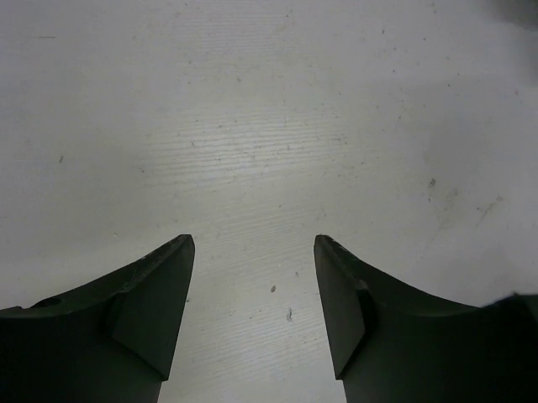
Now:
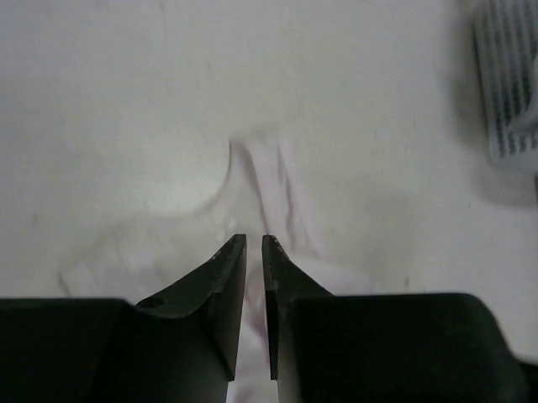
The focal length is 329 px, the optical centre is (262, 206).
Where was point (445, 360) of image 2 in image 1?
on the gripper
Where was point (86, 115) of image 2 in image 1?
[68, 47]
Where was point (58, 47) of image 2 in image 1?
out of view
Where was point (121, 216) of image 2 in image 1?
[119, 131]
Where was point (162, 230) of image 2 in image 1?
[158, 139]
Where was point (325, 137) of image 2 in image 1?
[316, 22]
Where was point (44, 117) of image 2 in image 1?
[34, 55]
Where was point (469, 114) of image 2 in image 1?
out of view
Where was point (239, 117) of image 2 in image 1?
[215, 20]
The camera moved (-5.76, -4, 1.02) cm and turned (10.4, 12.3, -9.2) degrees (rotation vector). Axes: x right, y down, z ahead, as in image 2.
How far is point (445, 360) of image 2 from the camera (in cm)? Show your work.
In image 1: it moves with the camera, so can't triangulate
Estimated depth ≈ 3.0 cm
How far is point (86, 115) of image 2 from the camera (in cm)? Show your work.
In image 1: (68, 47)
Lens distortion: small
Corrected for the turn = (68, 47) rotated by (-10.4, -12.3, 9.2) degrees = (7, 62)
Parallax in x = 7 - 86 = -79 px
Pixels from centre = 7 - 262 = -255 px
Depth = (focal length × move right - pixels from centre × move ahead) / parallax = (329 × (-5.76) - (-255) × 1.02) / (-79) = (-1895.04 - (-260.1)) / (-79) = -1634.94 / (-79) = 20.7 cm
